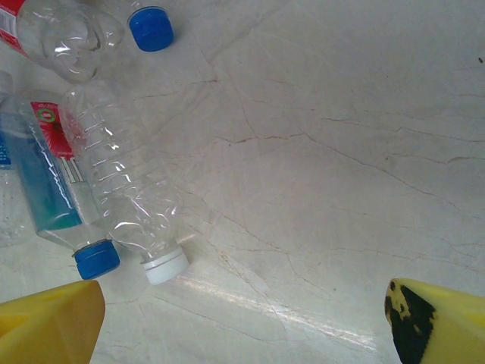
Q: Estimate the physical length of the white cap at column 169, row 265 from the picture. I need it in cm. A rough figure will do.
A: I make the white cap at column 169, row 265 about 3 centimetres.
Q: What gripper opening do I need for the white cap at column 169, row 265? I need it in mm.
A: I'd put it at 17 millimetres.
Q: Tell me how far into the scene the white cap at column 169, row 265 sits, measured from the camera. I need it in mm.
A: Depth: 216 millimetres.
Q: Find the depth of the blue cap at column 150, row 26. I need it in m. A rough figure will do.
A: Roughly 0.22 metres from the viewpoint.
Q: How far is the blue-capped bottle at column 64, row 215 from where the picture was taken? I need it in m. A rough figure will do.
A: I'd estimate 0.22 metres.
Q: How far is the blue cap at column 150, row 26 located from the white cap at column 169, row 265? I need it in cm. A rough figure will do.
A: About 18 centimetres apart.
